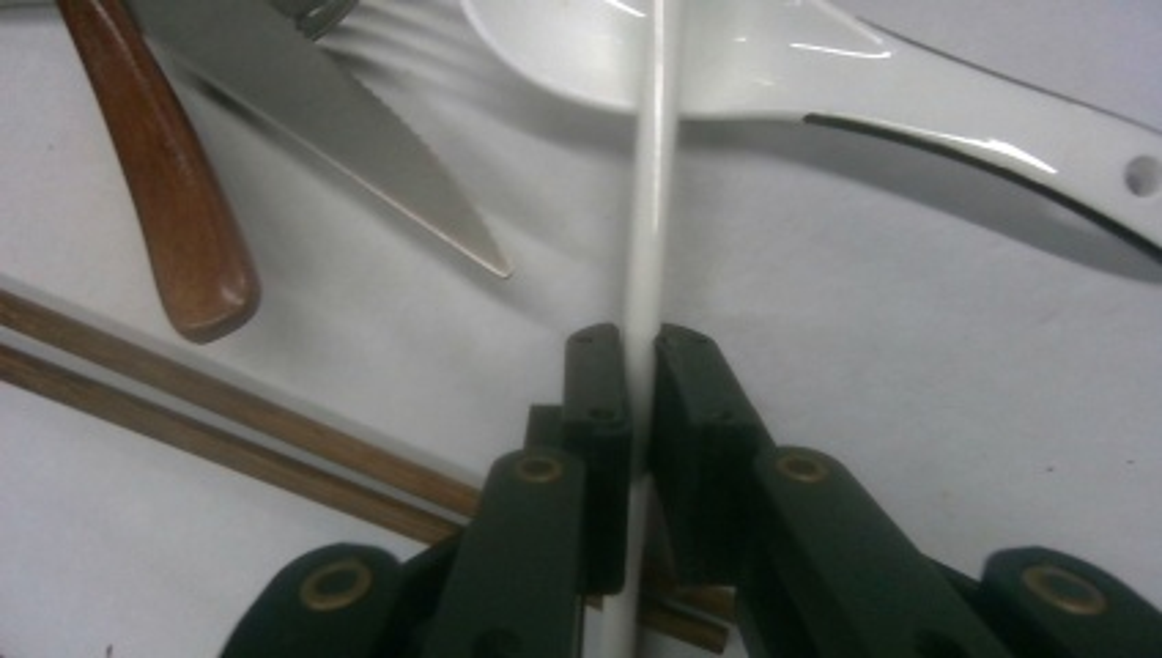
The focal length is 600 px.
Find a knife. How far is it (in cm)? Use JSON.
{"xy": [231, 39], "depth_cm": 11.8}
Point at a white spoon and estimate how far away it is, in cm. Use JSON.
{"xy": [785, 61], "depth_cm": 9.7}
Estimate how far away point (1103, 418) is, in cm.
10.0
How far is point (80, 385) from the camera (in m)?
0.13
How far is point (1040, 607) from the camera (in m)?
0.05
